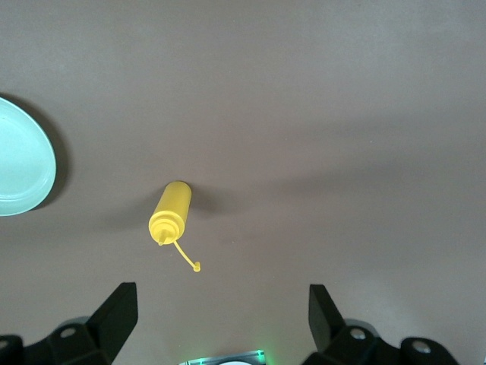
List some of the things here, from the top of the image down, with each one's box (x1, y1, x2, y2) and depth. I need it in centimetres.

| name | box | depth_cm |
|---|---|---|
| light blue plate | [0, 98, 56, 216] | 48.0 |
| yellow squeeze bottle | [149, 181, 200, 272] | 37.3 |

